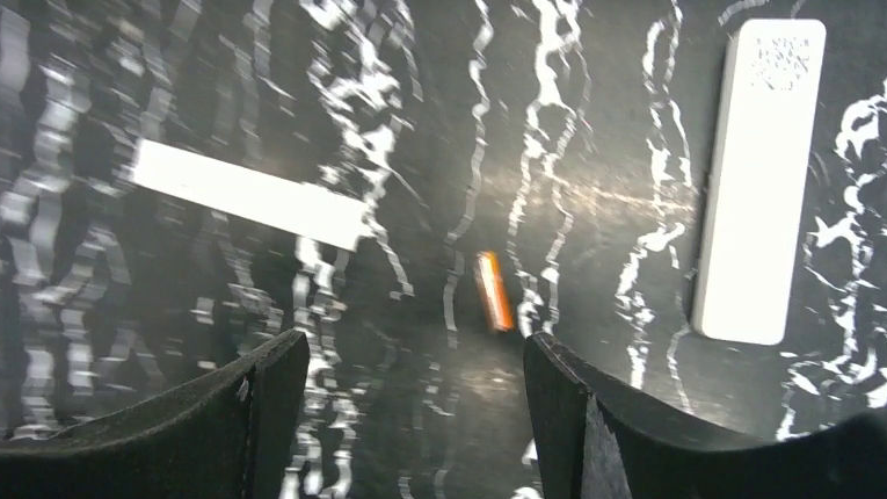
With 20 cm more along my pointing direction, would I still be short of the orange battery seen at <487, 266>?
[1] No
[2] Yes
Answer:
[1] No
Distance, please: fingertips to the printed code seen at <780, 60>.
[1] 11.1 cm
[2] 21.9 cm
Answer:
[2] 21.9 cm
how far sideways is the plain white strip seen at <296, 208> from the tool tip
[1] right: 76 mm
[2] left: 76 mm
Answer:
[2] left: 76 mm
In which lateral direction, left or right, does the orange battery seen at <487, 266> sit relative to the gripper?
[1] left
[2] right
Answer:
[2] right
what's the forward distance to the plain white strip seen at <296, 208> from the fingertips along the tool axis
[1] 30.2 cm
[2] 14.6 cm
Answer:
[2] 14.6 cm
